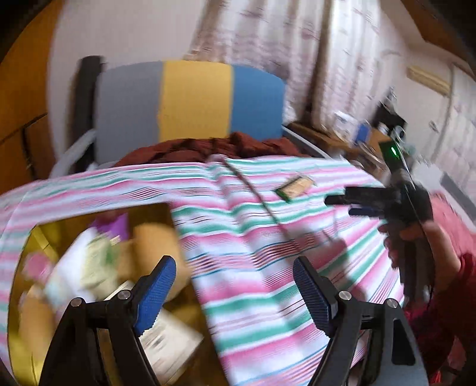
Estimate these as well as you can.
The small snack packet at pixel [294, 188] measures 46 millimetres across.
